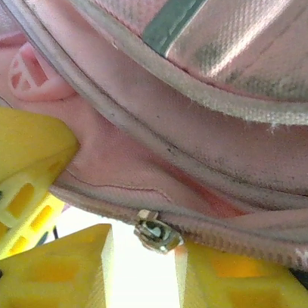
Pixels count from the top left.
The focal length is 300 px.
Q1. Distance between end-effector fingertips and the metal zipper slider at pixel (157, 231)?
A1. 1.9 centimetres

